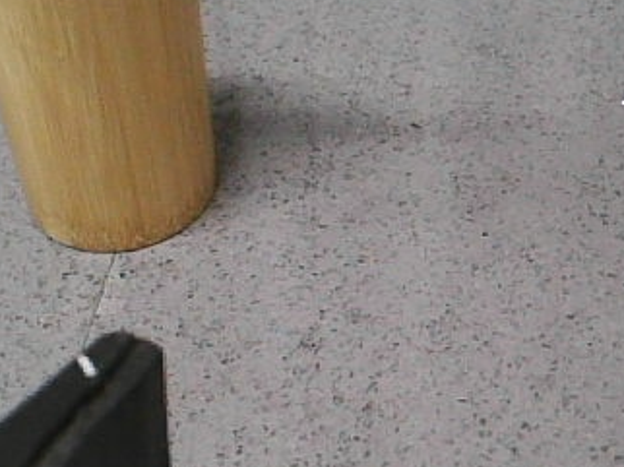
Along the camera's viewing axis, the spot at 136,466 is eleven centimetres out.
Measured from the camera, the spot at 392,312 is thirty-eight centimetres away.
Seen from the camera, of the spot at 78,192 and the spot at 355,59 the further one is the spot at 355,59.
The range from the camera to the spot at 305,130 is forty-six centimetres.
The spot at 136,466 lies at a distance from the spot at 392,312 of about twenty-eight centimetres.
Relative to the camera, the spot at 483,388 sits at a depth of thirty-six centimetres.
